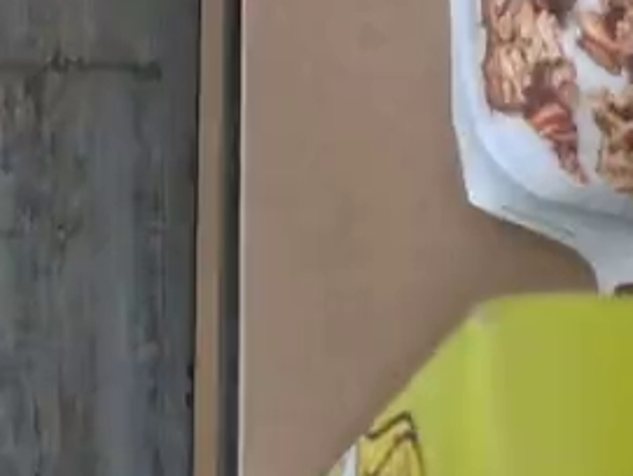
The spot at (255, 309) closer than the spot at (99, 71)?
A) Yes
B) No
Answer: A
The spot at (162, 381) and the spot at (255, 309): distance?
A) 230.0 cm
B) 75.0 cm
C) 42.8 cm
D) 131.3 cm
Answer: B
Please identify which of the spot at (596, 334) and the spot at (199, 85) is nearest the camera.
A) the spot at (199, 85)
B) the spot at (596, 334)
Answer: B
